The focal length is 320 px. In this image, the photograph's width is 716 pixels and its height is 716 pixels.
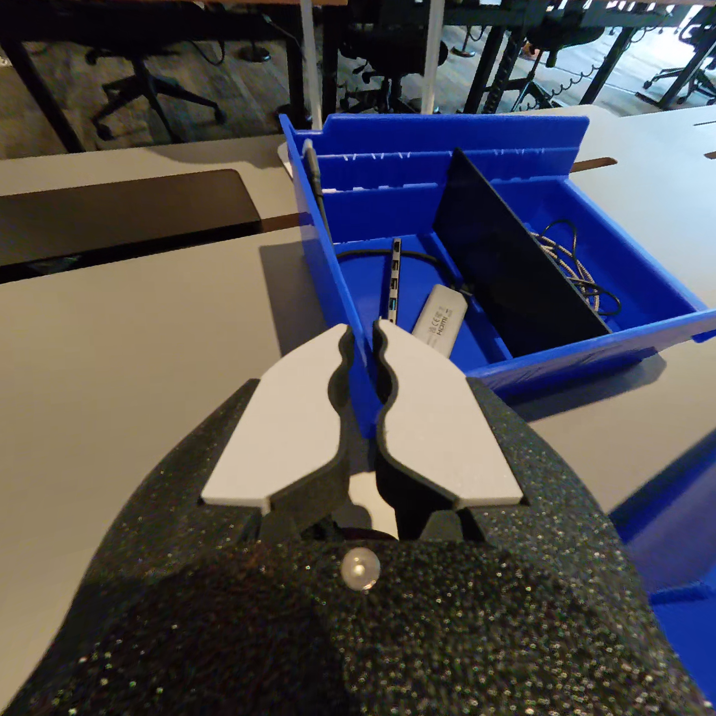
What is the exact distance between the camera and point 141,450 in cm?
19.4

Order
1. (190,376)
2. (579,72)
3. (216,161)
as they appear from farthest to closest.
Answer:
(579,72)
(216,161)
(190,376)

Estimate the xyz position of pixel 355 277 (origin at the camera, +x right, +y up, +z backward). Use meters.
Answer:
(-0.001, 0.071, -0.279)

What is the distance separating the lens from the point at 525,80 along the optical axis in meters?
2.335

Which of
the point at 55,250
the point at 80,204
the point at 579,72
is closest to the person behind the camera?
the point at 55,250

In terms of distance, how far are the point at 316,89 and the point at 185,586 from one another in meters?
0.409

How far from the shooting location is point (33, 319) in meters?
0.232

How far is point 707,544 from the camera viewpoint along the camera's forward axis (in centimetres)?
11.6

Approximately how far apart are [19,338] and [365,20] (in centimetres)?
176.1

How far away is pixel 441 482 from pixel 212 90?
2.948 metres

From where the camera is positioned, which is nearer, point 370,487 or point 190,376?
point 370,487

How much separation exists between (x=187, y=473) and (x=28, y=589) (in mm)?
173

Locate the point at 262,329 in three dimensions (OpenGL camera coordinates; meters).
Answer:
(-0.073, 0.022, -0.248)

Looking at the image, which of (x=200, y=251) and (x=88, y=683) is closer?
(x=88, y=683)

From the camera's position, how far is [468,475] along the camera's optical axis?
0.069m

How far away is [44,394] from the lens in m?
0.206

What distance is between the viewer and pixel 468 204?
0.860 ft

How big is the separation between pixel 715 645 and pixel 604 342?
165 mm

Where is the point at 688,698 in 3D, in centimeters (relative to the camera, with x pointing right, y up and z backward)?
(4.2, -4.3, -4.0)

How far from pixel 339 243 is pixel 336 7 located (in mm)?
1764

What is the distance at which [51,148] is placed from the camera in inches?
63.99

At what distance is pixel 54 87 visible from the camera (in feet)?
6.379

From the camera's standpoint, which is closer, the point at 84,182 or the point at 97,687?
the point at 97,687
